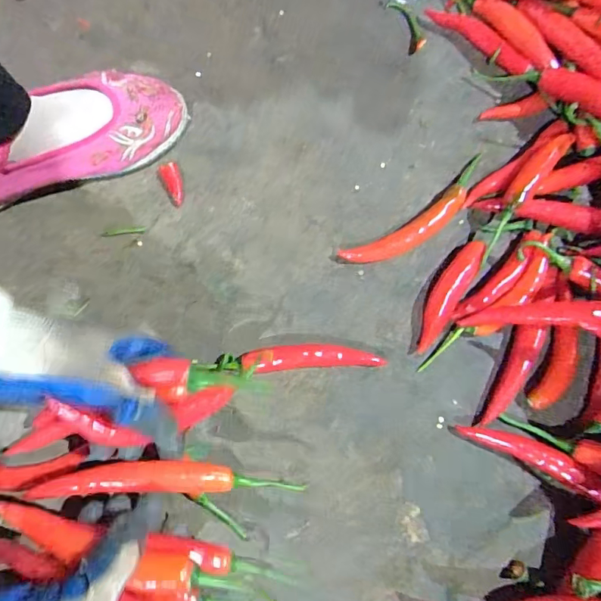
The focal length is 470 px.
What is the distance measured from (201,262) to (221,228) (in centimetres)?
3.5

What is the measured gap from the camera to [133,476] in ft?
0.996

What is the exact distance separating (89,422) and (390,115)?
1.178 feet

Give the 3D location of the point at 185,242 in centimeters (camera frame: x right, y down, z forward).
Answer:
(-10.1, -5.1, 40.3)

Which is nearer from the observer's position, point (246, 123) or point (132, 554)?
point (132, 554)

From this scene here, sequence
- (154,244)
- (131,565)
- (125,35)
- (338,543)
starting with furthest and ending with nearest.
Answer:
(125,35) → (154,244) → (338,543) → (131,565)

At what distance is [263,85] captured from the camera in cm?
44.0

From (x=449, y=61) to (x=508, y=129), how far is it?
3.44 inches

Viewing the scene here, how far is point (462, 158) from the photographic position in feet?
1.383

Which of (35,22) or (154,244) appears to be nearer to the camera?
(154,244)

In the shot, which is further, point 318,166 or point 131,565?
point 318,166

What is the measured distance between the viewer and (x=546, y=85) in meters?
0.404

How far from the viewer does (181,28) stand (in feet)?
1.480

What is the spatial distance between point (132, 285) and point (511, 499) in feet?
1.127

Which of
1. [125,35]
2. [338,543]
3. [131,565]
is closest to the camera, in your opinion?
[131,565]

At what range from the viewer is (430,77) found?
0.439 metres

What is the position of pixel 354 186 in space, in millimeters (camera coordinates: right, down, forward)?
(48, -102, 416)

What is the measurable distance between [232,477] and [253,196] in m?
0.233

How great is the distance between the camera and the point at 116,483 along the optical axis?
30.0 centimetres

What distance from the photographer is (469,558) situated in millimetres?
349

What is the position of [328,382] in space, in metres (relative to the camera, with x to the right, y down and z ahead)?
(0.023, 0.066, 0.376)

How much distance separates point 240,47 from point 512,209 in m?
0.294

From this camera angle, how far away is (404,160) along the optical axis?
1.379ft
